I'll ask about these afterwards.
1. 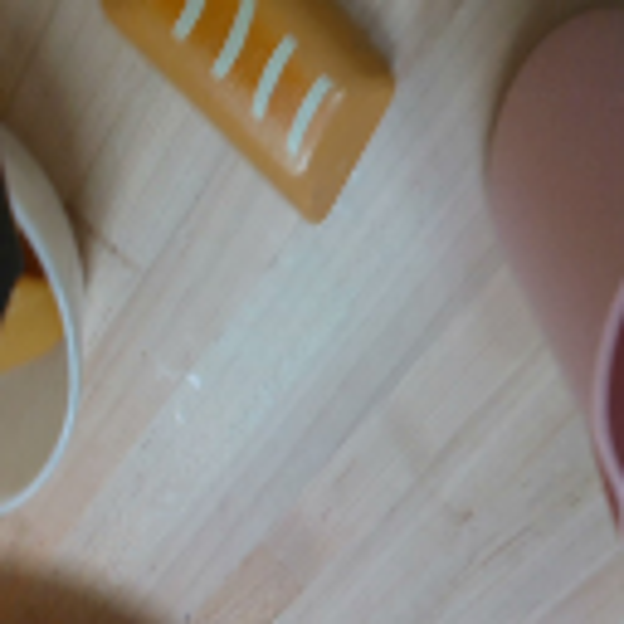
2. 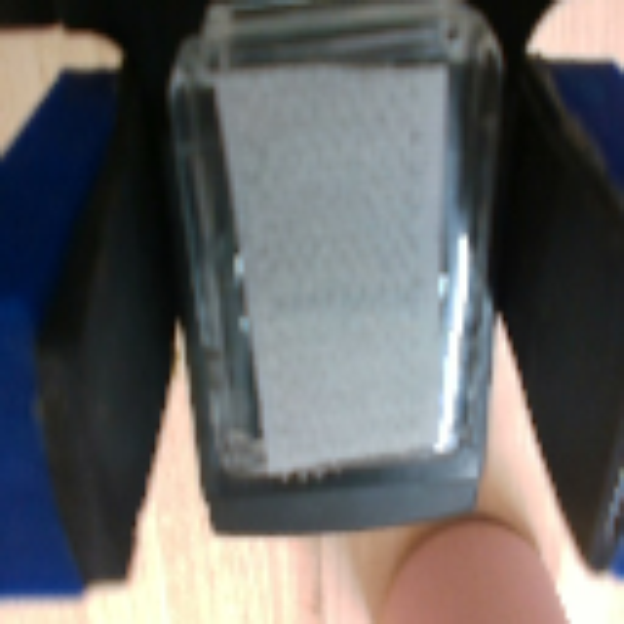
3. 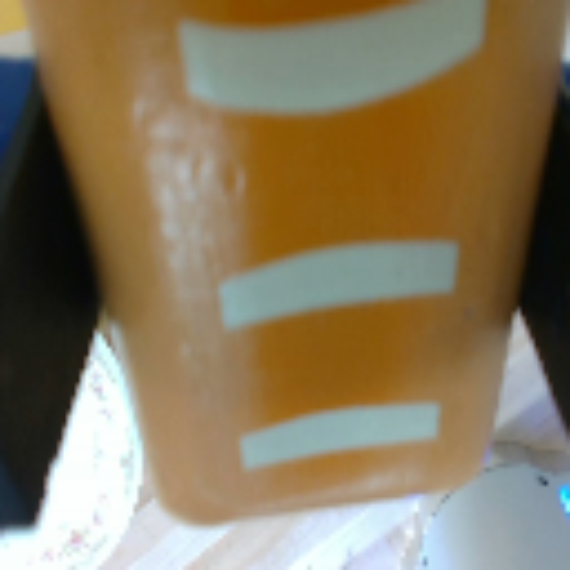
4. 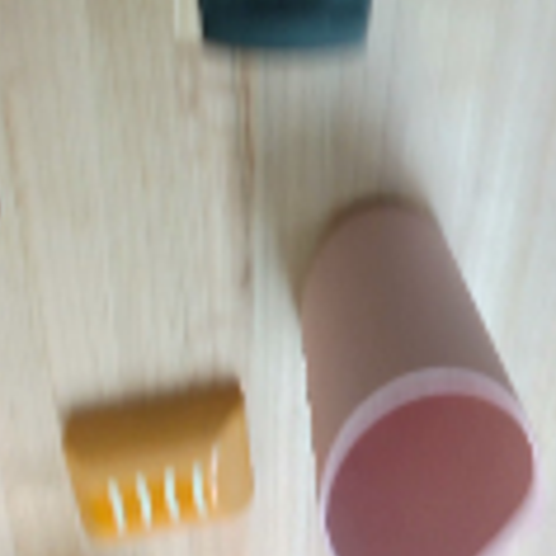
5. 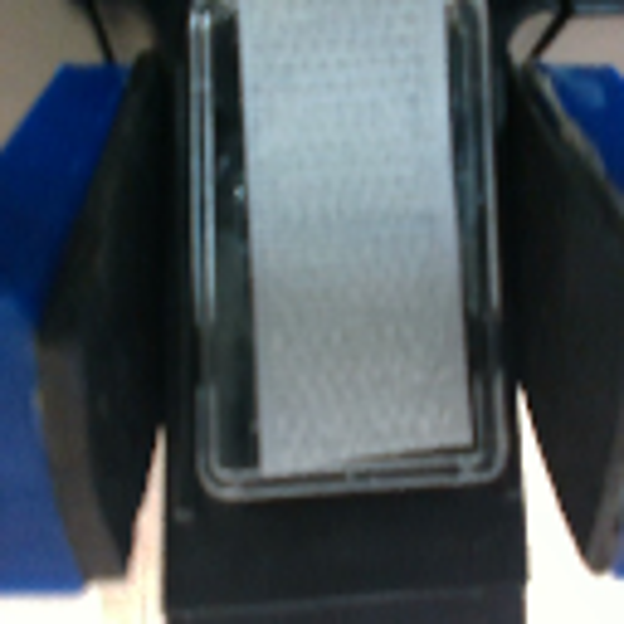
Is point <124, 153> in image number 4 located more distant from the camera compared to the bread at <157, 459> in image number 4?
Nope
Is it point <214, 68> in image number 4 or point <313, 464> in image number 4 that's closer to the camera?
I'd say point <214, 68> in image number 4.
